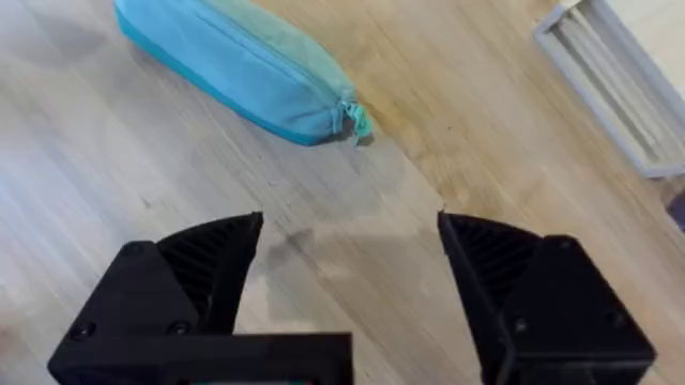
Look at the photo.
How far does the camera sit from point x=19, y=95? (Unit: m)

Relative to the camera, point x=19, y=95 sits at a depth of 0.36 metres.

In this picture, how far from the camera is point x=543, y=37? (Unit: m)

Point x=543, y=37 sits 0.38 metres from the camera.

What's the range from the camera to point x=70, y=268? (Unit: m)

The distance from the camera to point x=70, y=268 comes out to 0.35 metres.

Need depth of point x=257, y=133 from the camera. (Unit: m)

The depth of point x=257, y=133 is 0.37 metres.

